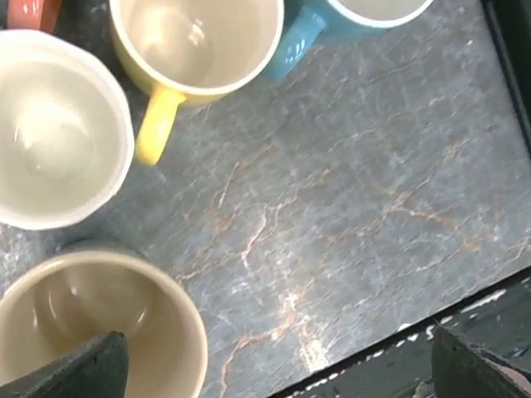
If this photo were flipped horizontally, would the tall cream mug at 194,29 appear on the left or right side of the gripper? Right
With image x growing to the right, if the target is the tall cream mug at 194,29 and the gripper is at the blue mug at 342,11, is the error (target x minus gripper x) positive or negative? Negative
